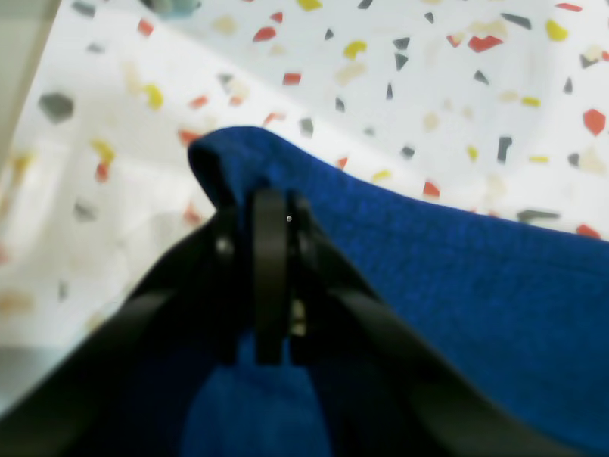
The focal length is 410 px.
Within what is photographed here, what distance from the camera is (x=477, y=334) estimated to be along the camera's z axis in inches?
6.78

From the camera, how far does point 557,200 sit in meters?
0.201

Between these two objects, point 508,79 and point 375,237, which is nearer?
point 375,237

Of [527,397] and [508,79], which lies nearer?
[527,397]

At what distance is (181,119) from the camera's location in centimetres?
18.3

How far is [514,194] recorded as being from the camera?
0.653 ft

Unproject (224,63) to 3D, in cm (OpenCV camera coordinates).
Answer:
(-3.9, -7.8, 19.4)

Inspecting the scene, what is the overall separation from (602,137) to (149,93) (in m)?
0.215

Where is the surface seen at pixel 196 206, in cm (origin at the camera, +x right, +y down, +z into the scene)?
(-4.7, -1.0, 17.4)

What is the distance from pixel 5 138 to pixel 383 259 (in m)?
0.170

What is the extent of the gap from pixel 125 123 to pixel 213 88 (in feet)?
0.143

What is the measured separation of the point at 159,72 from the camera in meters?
0.187

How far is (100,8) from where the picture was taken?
191 millimetres

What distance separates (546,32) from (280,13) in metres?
0.134

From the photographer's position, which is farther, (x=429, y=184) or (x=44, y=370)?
(x=429, y=184)

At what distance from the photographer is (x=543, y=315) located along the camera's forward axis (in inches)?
7.01

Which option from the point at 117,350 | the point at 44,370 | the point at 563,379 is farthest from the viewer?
the point at 563,379

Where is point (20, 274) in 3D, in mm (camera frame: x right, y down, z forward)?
(-115, 18, 153)

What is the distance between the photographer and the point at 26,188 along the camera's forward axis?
16.2 centimetres

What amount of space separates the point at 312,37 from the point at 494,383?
0.173 meters

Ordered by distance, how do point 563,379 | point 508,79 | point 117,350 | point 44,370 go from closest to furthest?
1. point 117,350
2. point 44,370
3. point 563,379
4. point 508,79

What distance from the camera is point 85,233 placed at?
0.162 m

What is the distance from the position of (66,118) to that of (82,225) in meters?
0.051
